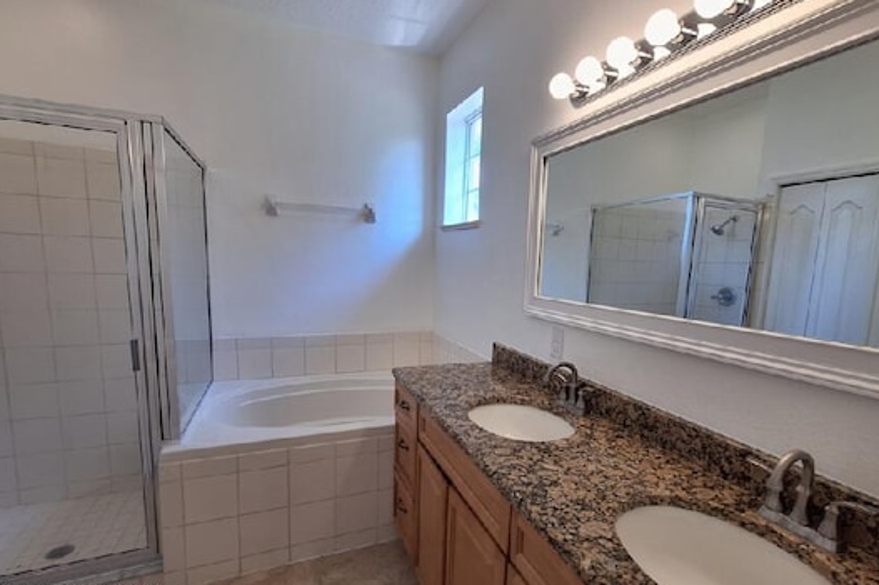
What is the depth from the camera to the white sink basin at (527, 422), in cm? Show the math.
Edges: (467, 415), (575, 429)
Physical size across the line of sight ≈ 38.1 cm
Size in pixels = sqrt((575 - 467)^2 + (429 - 415)^2) = 109 px
Focal length ≈ 410 px
Depth = focal length * physical size / size in pixels = 410 * 38.1 / 109 = 143.3 cm
